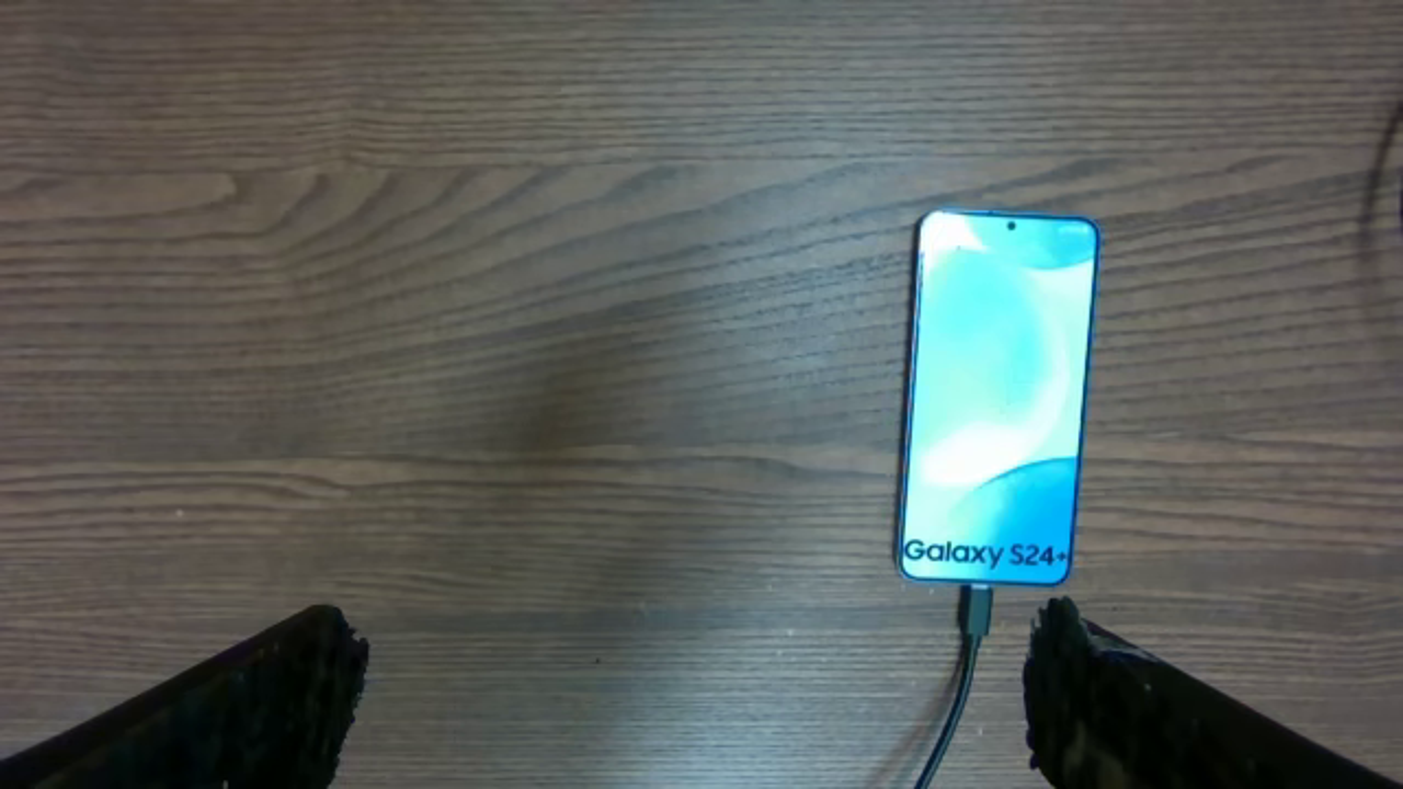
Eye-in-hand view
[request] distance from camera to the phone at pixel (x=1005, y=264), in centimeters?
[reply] It's about 29.5 centimeters away.
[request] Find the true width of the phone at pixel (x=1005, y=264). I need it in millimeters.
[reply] 75 millimeters wide.
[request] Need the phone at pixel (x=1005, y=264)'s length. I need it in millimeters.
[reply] 156 millimeters end to end.
